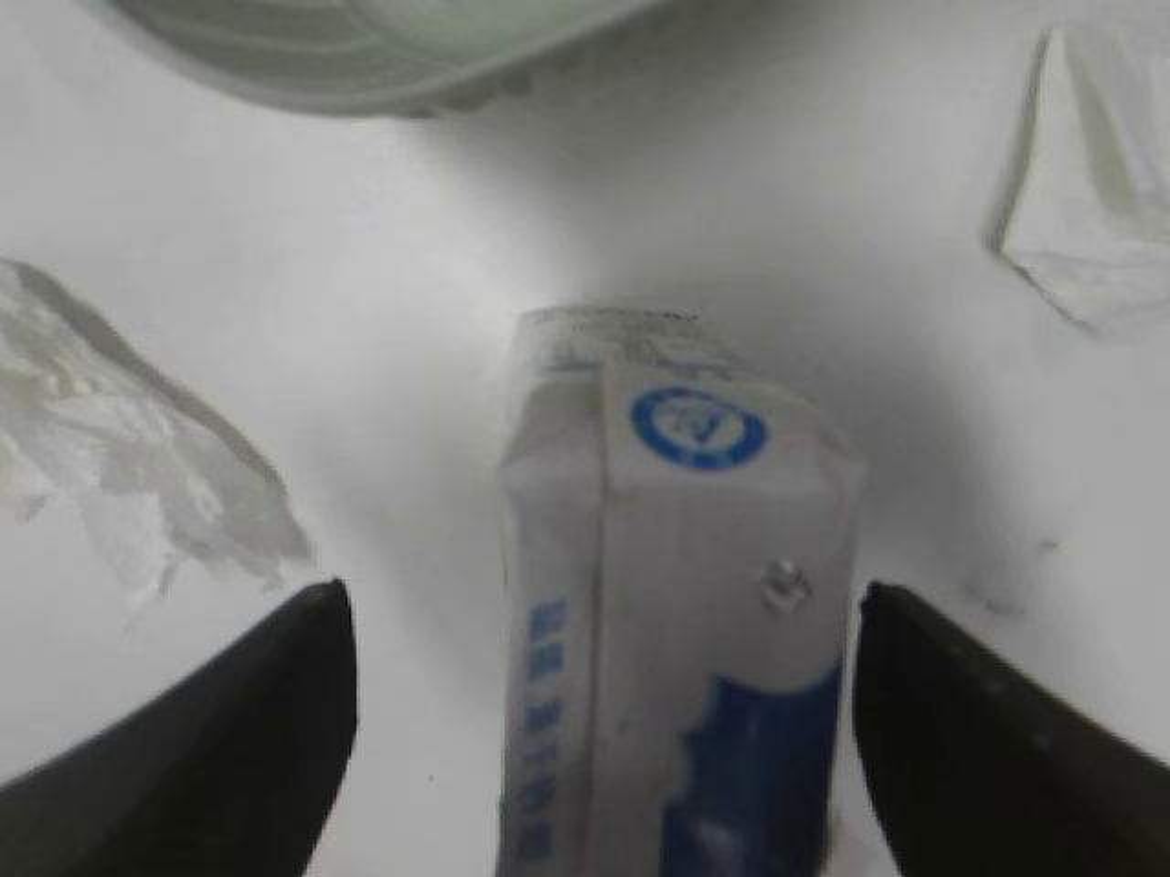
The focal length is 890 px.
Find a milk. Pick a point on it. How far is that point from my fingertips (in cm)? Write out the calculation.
Where the fingertips would meet: pixel (606, 652), depth ≈ 12.0 cm
Milk: pixel (680, 494), depth ≈ 8.9 cm
Forward = object depth − fingertip depth = 8.9 − 12.0 = -3.1 cm
Right of the fingertips ≈ 0.7 cm
Down from the fingertips ≈ -2.4 cm
Straight-line distance = √(forward² + right² + down²) = √((-3.1)² + 0.7² + (-2.4)²) = 4.0 cm
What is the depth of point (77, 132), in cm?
18.0
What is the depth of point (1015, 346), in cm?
19.5
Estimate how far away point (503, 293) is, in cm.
18.9
